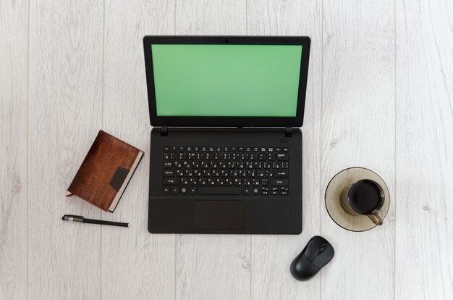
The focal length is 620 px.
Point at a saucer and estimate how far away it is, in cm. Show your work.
Location: (337, 203)
Opposite edges: (351, 230), (353, 167)
Size in pixels = sqrt((353 - 351)**2 + (230 - 167)**2) = 63 px
True size ~ 13.6 cm
Depth = focal length * true size / size in pixels = 620 * 13.6 / 63 = 133.8 cm
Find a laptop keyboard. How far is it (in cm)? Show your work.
Location: (226, 170)
Opposite edges: (163, 170), (288, 170)
Size in pixels = 288 - 163 = 125 px
True size ~ 26.8 cm
Depth = focal length * true size / size in pixels = 620 * 26.8 / 125 = 132.9 cm
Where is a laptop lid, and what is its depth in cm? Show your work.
Location: (226, 80)
Opposite edges: (146, 80), (305, 80)
Size in pixels = 305 - 146 = 159 px
True size ~ 32.9 cm
Depth = focal length * true size / size in pixels = 620 * 32.9 / 159 = 128.3 cm
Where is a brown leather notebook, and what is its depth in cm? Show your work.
Location: (106, 172)
Opposite edges: (88, 201), (123, 141)
Size in pixels = sqrt((123 - 88)**2 + (201 - 141)**2) = 69 px
True size ~ 15.1 cm
Depth = focal length * true size / size in pixels = 620 * 15.1 / 69 = 135.7 cm
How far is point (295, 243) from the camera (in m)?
1.339
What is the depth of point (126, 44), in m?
1.373
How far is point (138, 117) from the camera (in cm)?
136.8
